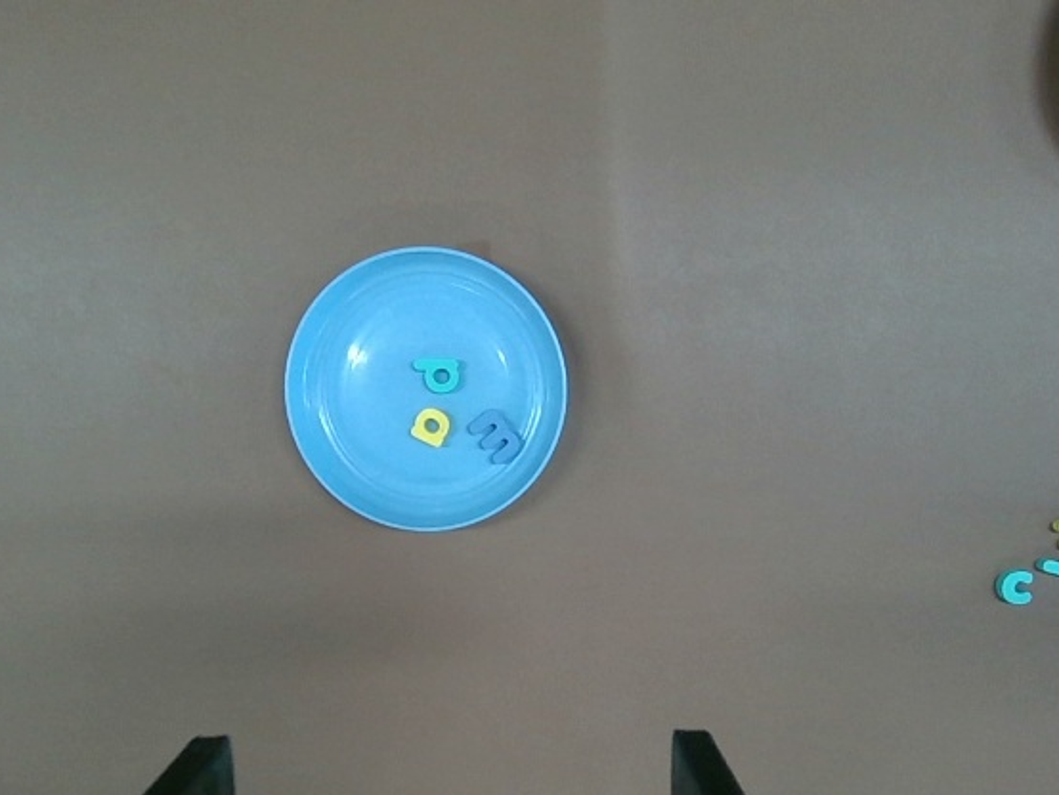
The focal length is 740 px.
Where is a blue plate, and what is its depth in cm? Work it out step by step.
Position in the image: (406, 306)
Opposite edges: (285, 389), (566, 389)
Span in the image = 566 - 285 = 281 px
True span ~ 19.7 cm
Distance = focal length * true span / span in the image = 740 * 19.7 / 281 = 51.9 cm
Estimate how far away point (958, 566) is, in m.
0.539
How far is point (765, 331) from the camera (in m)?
0.525
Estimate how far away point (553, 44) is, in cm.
50.9
